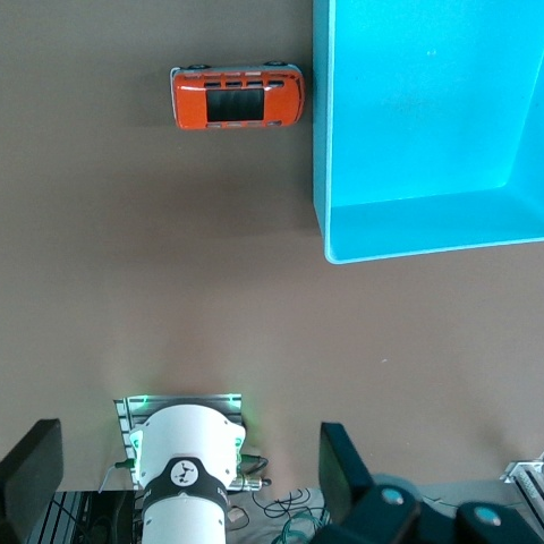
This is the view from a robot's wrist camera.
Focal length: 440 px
With the gripper as reference, the blue box at pixel 449,101 sits to the right.
Relative to where the jaws point in the wrist view, the blue box at pixel 449,101 is 19.9 cm up.
The blue box at pixel 449,101 lies ahead of the gripper tips, along the gripper axis, by 29.4 cm.
